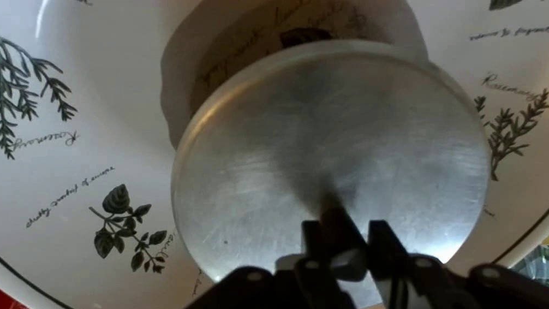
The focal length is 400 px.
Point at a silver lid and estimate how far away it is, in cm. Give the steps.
Pixel: (341, 122)
Edge pixels: (173, 169), (485, 143)
Size in pixels = √((485 − 173)² + (169 − 143)²) = 313 px
Real size ≈ 12.7 cm
Distance from the camera = focal length × real size / size in pixels = 400 × 12.7 / 313 = 16.2 cm
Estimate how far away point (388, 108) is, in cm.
15.1
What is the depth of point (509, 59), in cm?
21.6
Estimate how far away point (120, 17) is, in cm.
18.4
